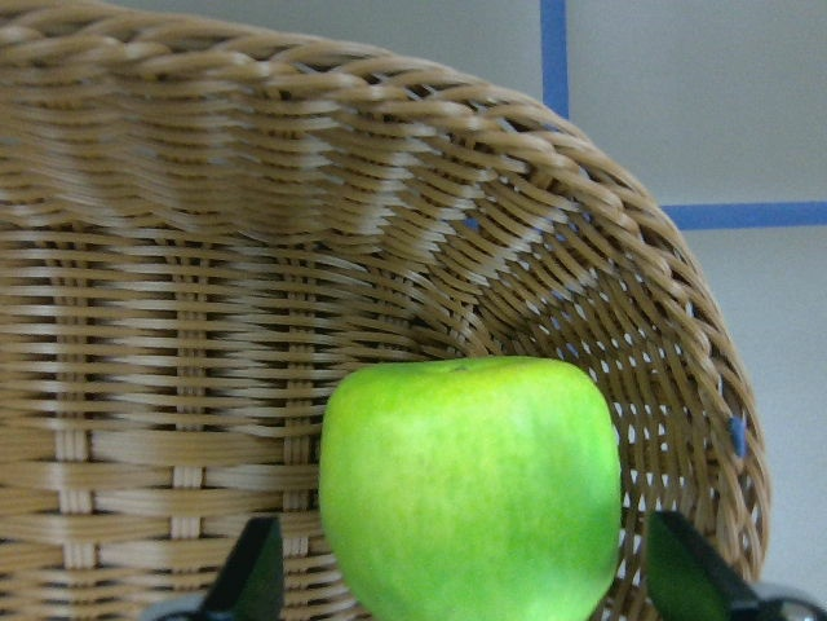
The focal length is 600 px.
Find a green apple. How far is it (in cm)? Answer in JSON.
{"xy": [469, 485], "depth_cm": 14.9}
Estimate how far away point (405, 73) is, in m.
0.147
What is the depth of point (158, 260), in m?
0.188
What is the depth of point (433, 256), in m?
0.200
